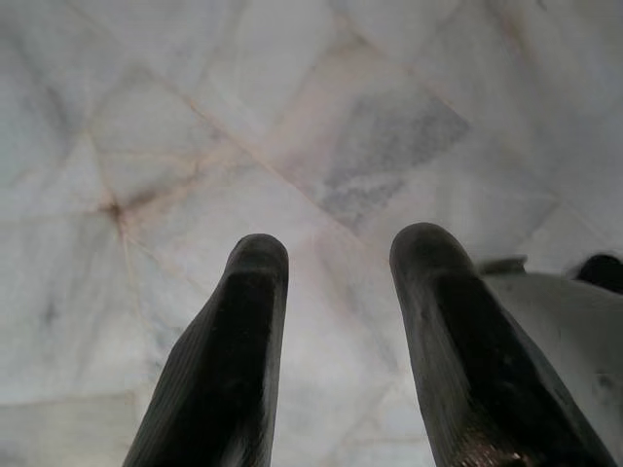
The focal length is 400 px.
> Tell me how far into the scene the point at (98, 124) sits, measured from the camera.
about 650 millimetres
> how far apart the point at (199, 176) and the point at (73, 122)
about 236 millimetres
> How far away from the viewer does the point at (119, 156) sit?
about 650 millimetres
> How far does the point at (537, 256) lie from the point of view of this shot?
about 600 millimetres
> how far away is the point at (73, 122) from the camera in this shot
about 655 millimetres
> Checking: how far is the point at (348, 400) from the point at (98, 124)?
about 613 millimetres
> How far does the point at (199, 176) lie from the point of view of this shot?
about 640 millimetres
